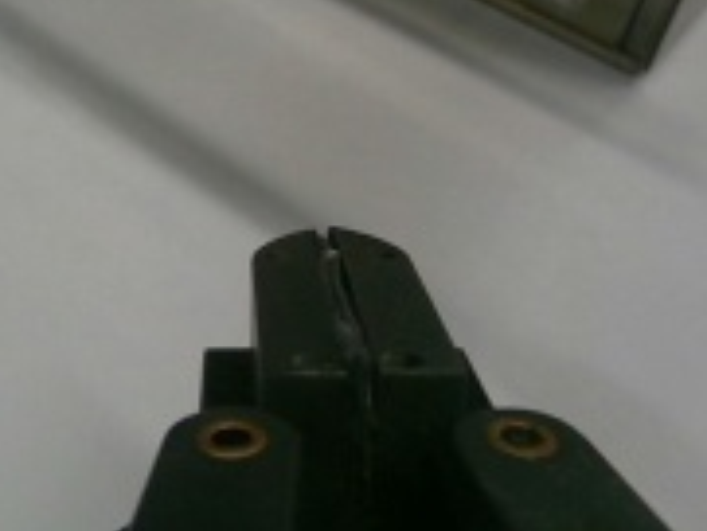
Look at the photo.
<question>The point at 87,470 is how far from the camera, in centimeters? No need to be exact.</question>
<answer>16</answer>
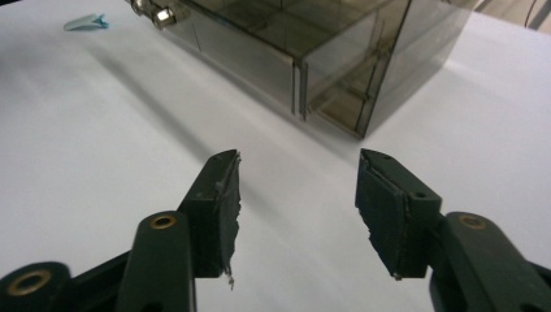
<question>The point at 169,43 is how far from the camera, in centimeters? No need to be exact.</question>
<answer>30</answer>
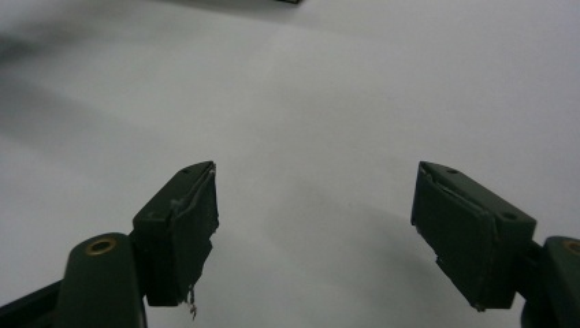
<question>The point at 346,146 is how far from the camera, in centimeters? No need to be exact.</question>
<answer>14</answer>
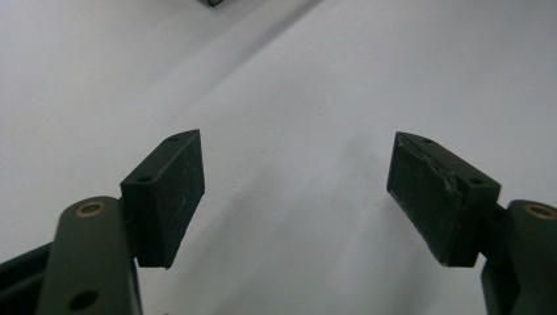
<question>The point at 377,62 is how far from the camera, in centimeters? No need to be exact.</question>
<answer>15</answer>
